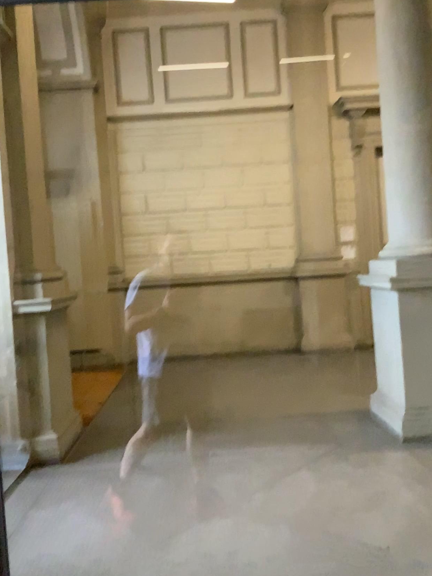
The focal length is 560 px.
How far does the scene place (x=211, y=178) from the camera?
5.14 feet

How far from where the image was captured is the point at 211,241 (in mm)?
1592

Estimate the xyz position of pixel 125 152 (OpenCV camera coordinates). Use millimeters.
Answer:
(-257, -384, 1560)

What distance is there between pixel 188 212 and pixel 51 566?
7.61 feet

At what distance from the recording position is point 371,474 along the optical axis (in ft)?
12.5

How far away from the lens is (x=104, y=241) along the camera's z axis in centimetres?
160

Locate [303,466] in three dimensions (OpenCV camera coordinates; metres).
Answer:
(0.62, 1.26, 4.00)

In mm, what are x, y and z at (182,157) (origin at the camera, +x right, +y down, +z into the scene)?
(-93, -367, 1552)

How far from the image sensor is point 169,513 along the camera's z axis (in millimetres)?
3468

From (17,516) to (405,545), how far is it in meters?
2.34

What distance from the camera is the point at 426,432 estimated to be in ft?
14.5

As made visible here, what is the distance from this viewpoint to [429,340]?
452 centimetres

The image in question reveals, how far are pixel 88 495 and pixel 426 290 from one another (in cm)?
296

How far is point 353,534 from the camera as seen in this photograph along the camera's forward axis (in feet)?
10.0

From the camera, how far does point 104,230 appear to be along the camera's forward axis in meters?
1.59

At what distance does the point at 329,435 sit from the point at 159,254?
3.40 metres

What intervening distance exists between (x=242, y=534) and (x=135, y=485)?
1057 mm
